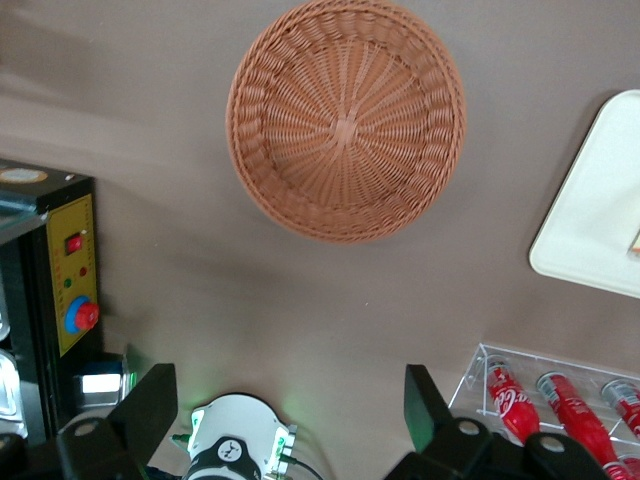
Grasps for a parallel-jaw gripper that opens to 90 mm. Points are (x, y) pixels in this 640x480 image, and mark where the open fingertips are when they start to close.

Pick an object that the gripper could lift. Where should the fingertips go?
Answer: [[488, 423], [546, 397]]

